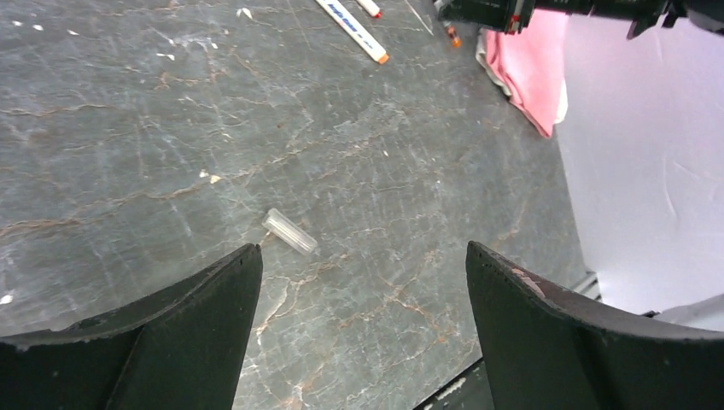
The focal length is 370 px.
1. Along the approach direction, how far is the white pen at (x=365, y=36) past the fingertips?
Around 10.0 inches
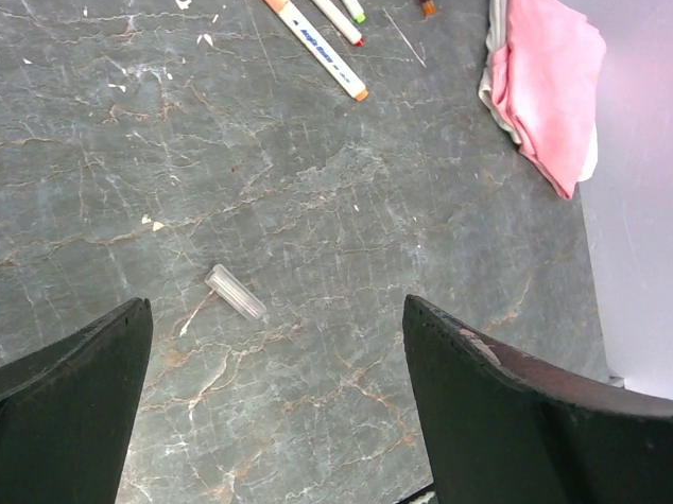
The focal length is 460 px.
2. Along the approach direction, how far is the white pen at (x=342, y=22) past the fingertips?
Around 11.4 inches
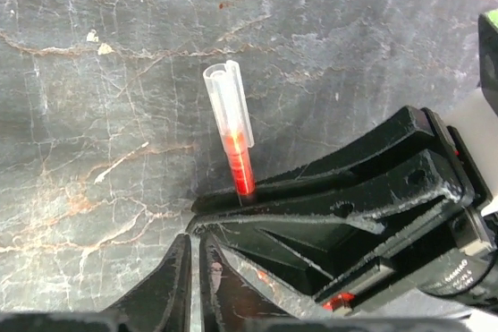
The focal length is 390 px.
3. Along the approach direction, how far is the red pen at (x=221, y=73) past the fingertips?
Around 2.1 inches
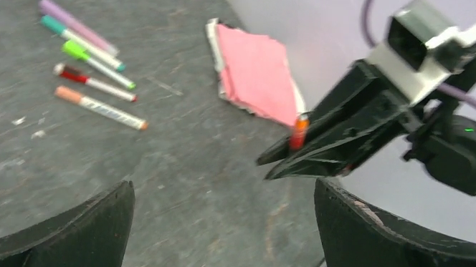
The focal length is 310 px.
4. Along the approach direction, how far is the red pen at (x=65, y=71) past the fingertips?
Around 10.1 inches
